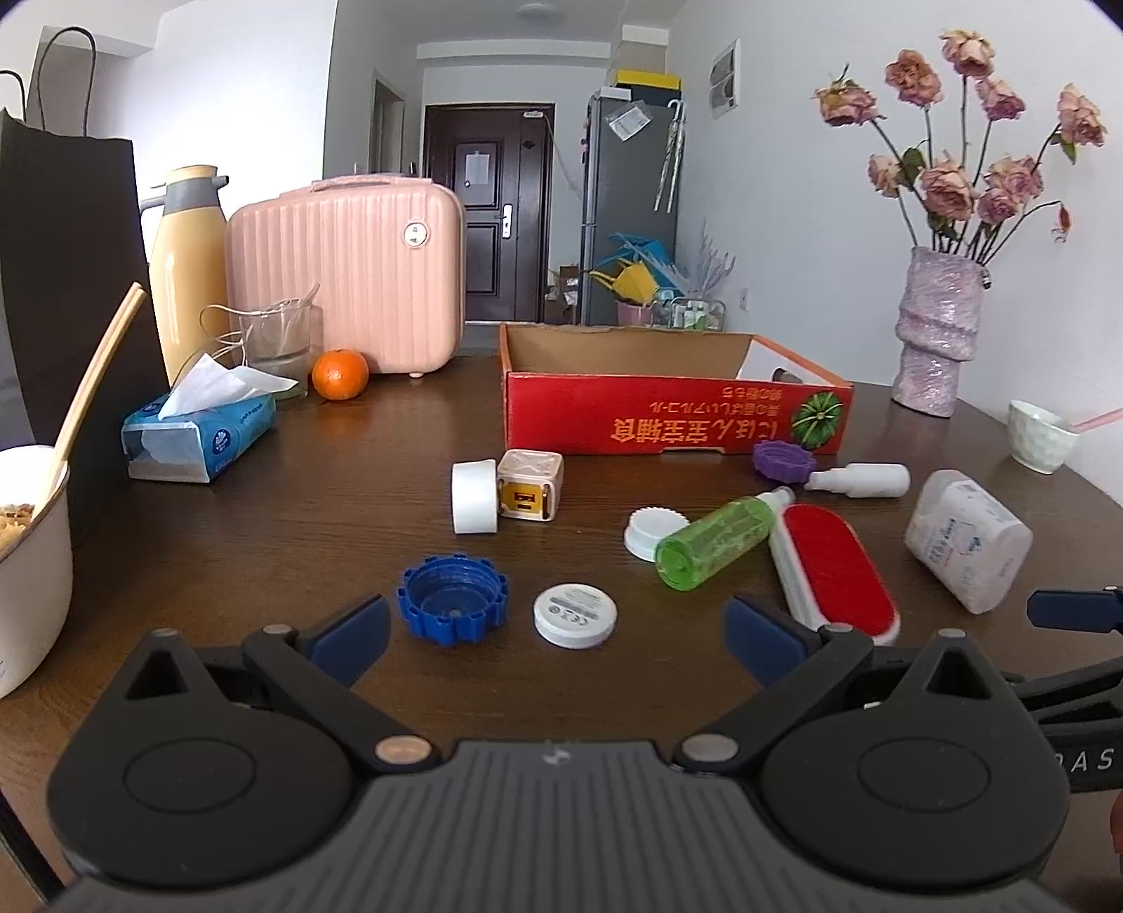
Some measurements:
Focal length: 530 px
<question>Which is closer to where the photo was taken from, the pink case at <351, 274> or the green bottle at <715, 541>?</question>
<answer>green bottle</answer>
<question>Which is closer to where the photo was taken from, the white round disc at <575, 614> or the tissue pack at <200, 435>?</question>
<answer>white round disc</answer>
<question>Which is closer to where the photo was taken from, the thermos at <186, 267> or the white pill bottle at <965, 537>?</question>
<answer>white pill bottle</answer>
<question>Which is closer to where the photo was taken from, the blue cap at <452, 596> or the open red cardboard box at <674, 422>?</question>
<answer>blue cap</answer>
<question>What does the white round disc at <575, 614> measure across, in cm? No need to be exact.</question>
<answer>4</answer>
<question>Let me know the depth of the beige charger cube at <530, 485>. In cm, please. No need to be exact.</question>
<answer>33</answer>
